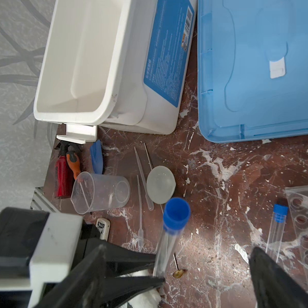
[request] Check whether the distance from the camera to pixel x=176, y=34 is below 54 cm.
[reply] Yes.
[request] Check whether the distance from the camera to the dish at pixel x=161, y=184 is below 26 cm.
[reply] No.
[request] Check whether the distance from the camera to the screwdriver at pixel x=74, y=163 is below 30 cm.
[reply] No.
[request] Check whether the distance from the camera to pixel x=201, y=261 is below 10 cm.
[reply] No.
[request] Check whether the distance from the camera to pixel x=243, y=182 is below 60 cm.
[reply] Yes.
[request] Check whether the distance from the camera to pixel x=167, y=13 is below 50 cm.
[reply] Yes.
